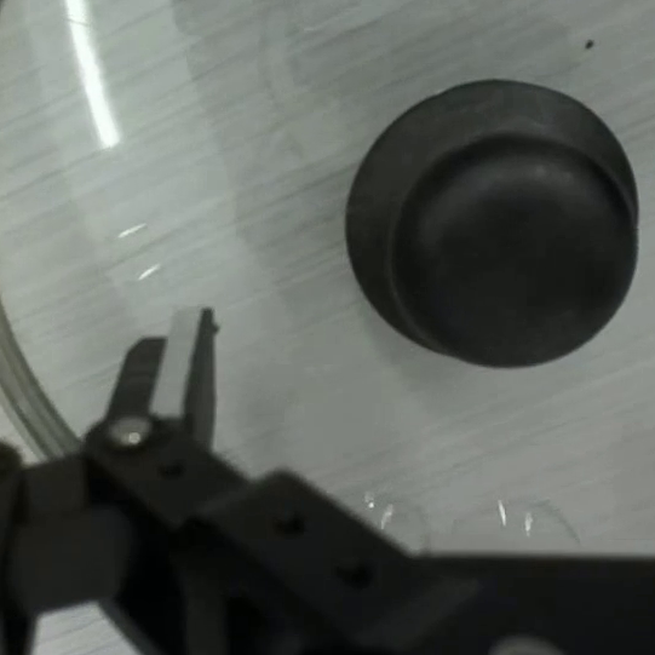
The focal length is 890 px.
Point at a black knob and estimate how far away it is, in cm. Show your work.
Position in the image: (492, 218)
Edges: (346, 223), (636, 223)
Size in pixels = 636 − 346 = 290 px
Actual size ≈ 5.4 cm
Distance = focal length × actual size / size in pixels = 890 × 5.4 / 290 = 16.6 cm
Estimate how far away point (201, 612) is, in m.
0.098
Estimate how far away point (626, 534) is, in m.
0.247
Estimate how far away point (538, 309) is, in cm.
15.8
